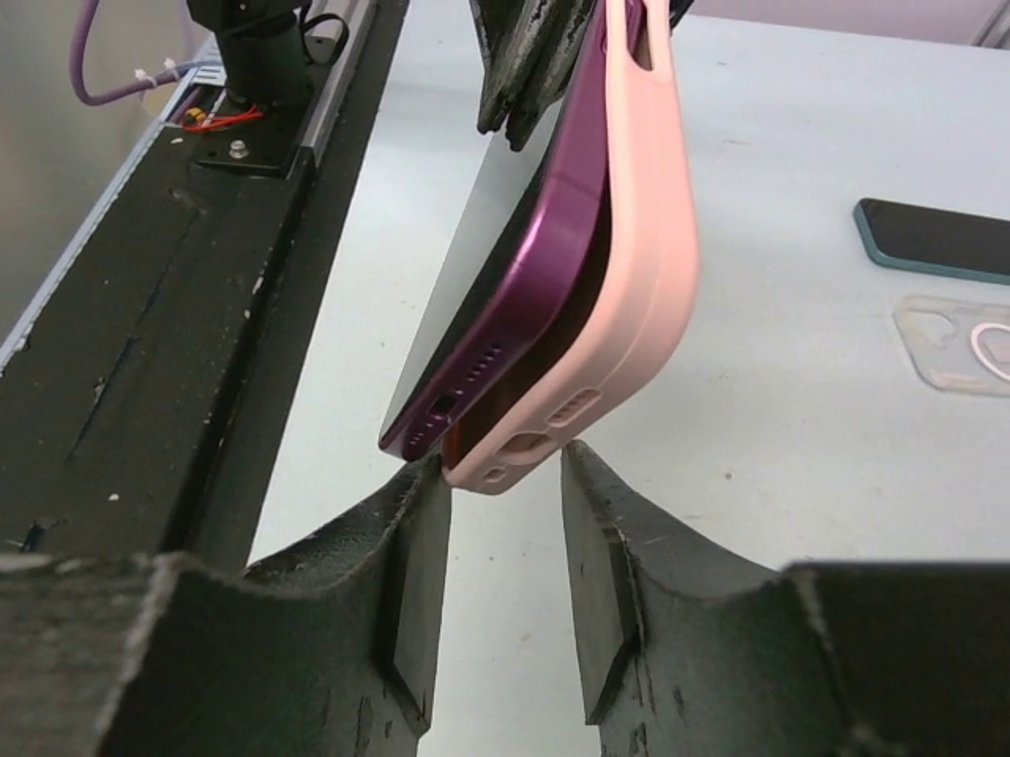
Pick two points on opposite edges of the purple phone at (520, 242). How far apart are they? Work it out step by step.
Actual size ≈ 6.4 cm
Edge pixels: (448, 430), (603, 32)
Size in the image = √((603 - 448)² + (430 - 32)²) = 427 px
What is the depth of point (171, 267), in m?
0.392
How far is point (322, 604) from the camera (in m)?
0.050
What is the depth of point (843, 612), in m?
0.033
